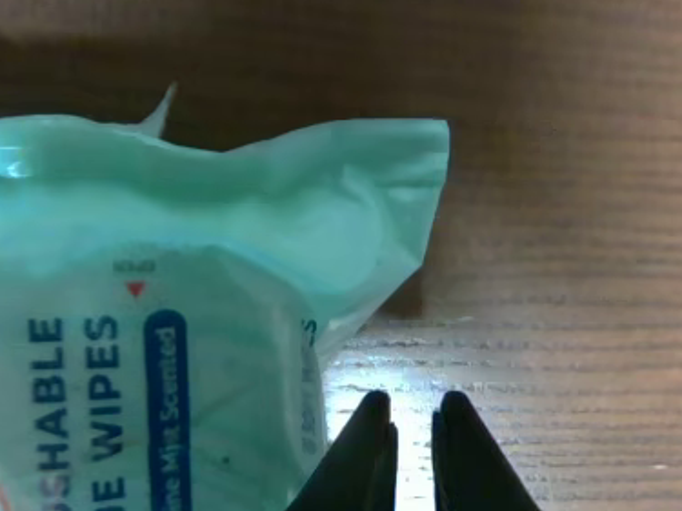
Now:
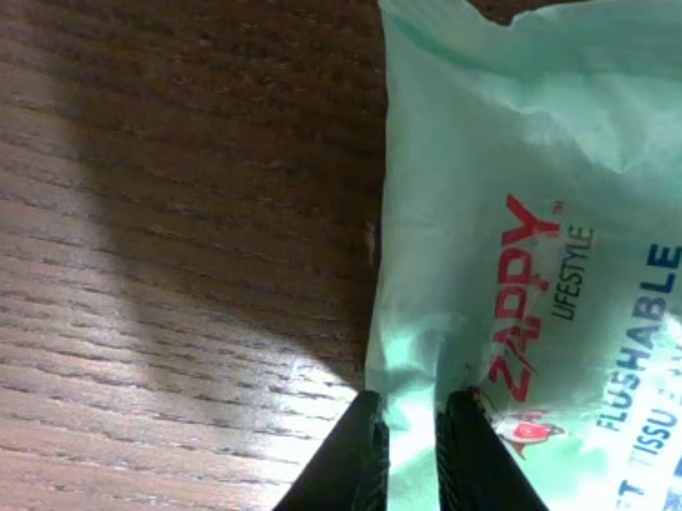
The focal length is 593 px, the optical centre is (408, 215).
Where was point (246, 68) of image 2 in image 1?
out of view
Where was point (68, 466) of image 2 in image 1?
out of view
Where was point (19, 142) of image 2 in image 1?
out of view
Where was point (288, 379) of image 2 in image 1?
out of view
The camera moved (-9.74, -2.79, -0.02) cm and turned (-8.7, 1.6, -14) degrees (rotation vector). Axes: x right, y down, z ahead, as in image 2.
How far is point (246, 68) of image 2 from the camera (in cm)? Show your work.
In image 1: out of view, so can't triangulate
Estimated depth ≈ 8.1 cm
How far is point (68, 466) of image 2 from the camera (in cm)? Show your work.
In image 1: out of view, so can't triangulate
Estimated depth ≈ 10.1 cm
